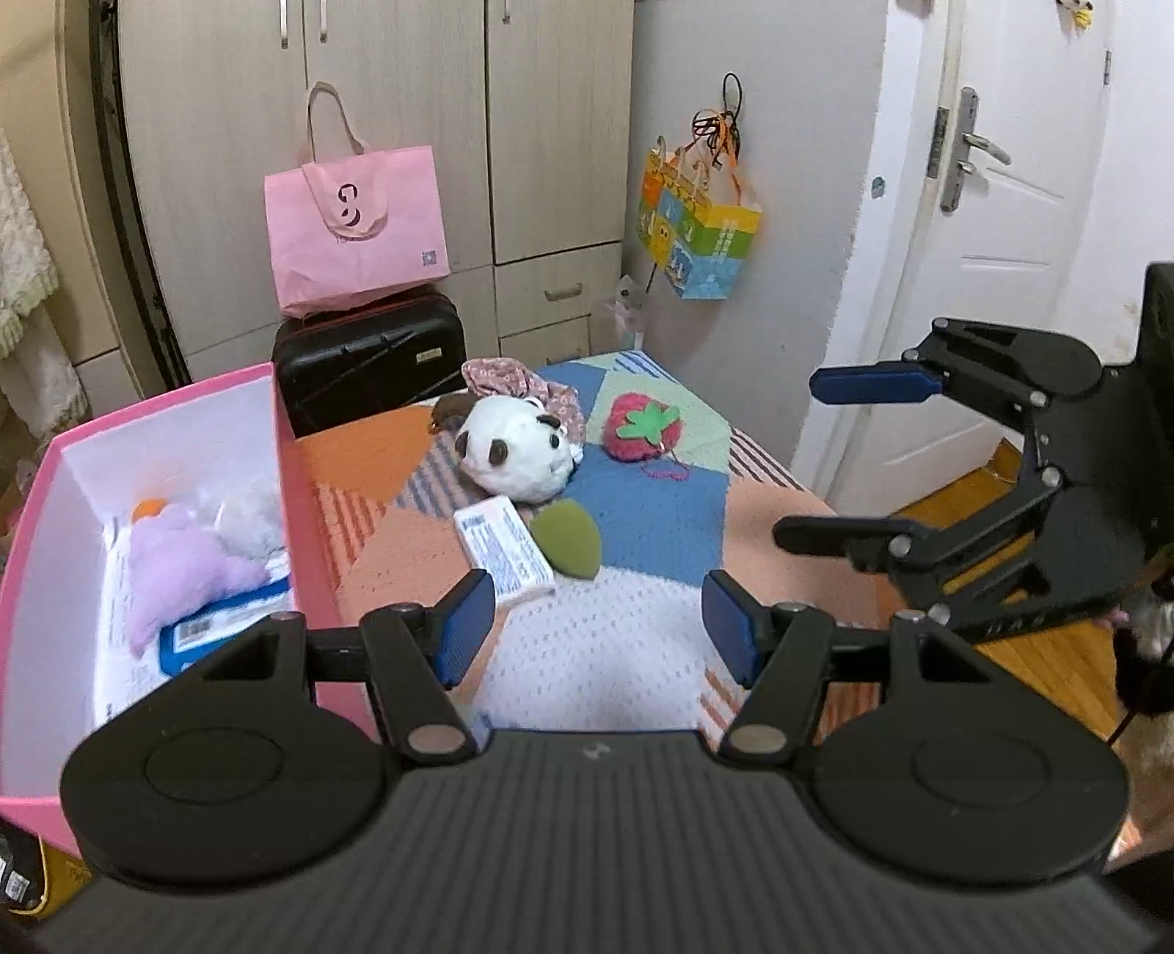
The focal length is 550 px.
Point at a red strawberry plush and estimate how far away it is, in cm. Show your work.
Position in the image: (639, 430)
Edge pixels: (607, 418), (676, 444)
Size in pixels = √((676 - 607)² + (444 - 418)²) = 74 px
Physical size ≈ 6.0 cm
Distance = focal length × physical size / size in pixels = 550 × 6.0 / 74 = 44.6 cm
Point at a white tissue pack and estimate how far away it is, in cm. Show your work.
Position in the image: (503, 547)
Edge pixels: (475, 568), (532, 536)
Size in pixels = √((532 - 475)² + (568 - 536)²) = 65 px
Physical size ≈ 4.2 cm
Distance = focal length × physical size / size in pixels = 550 × 4.2 / 65 = 35.5 cm
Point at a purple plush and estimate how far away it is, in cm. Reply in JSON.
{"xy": [184, 573], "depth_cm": 26.2}
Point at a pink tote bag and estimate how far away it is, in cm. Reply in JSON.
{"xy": [356, 221], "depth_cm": 83.3}
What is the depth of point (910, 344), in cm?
87.9
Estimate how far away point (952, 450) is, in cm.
125.8
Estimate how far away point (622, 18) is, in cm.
92.8
